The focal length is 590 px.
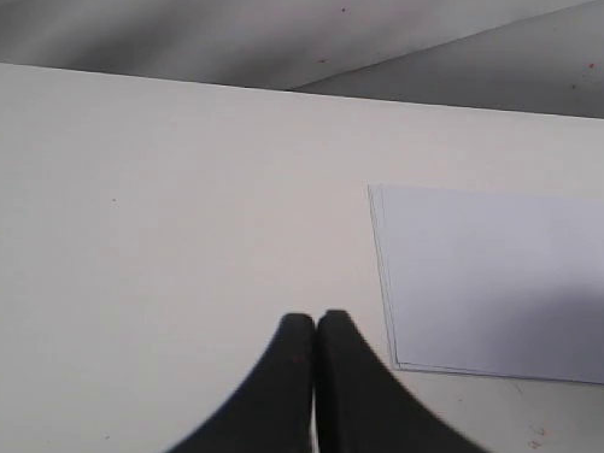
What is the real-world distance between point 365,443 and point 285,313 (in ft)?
1.00

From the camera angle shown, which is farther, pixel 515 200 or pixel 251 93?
pixel 251 93

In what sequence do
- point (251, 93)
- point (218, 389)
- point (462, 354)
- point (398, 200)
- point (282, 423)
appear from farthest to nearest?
point (251, 93) > point (398, 200) > point (462, 354) > point (218, 389) > point (282, 423)

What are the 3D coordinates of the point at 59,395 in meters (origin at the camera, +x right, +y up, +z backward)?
(-0.126, -0.088, -0.314)

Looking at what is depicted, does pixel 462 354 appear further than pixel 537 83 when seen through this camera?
No

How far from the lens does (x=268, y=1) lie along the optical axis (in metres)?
0.69

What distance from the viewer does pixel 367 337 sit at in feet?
1.20

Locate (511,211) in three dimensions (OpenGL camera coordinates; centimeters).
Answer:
(17.5, 1.3, -49.3)

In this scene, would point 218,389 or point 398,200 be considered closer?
point 218,389

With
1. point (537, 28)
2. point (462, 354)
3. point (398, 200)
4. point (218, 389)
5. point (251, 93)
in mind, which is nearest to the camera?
point (218, 389)

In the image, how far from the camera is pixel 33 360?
33.0 centimetres

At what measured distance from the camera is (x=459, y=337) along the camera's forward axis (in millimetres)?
373

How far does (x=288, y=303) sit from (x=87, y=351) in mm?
122

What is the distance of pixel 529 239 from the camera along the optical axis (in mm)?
464

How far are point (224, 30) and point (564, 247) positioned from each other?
1.504 ft

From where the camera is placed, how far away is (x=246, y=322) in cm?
36.7

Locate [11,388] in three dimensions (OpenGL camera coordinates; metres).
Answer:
(-0.151, -0.084, -0.315)

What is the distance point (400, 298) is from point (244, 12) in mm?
440

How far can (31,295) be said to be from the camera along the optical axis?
0.37 m

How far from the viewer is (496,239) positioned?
1.510ft

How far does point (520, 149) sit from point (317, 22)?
0.28 metres

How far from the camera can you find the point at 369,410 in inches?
3.12
